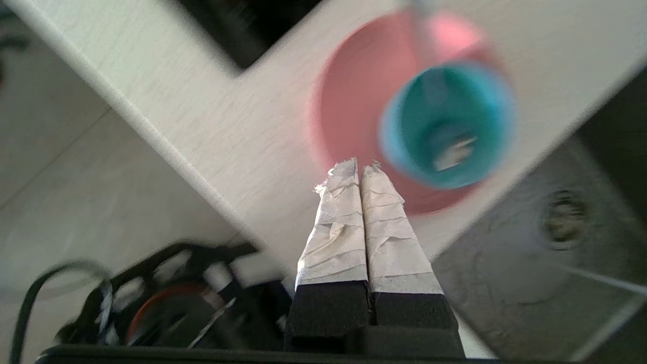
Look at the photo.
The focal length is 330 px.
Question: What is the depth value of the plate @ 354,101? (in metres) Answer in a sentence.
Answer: Seen from the camera, the plate @ 354,101 lies at a depth of 0.333 m.

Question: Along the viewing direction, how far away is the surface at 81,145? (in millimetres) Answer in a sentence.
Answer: The depth of the surface at 81,145 is 1031 mm.

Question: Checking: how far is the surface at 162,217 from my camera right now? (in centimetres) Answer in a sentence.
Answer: In camera coordinates, the surface at 162,217 has a depth of 110.1 cm.

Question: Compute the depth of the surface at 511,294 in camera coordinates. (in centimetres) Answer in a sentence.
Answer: The distance between the lens and the surface at 511,294 is 60.0 cm.

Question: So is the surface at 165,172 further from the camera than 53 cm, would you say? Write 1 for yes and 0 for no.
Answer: 1

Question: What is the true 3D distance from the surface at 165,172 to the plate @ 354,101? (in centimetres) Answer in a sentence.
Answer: Measured point to point, the surface at 165,172 and the plate @ 354,101 are 95.4 cm apart.

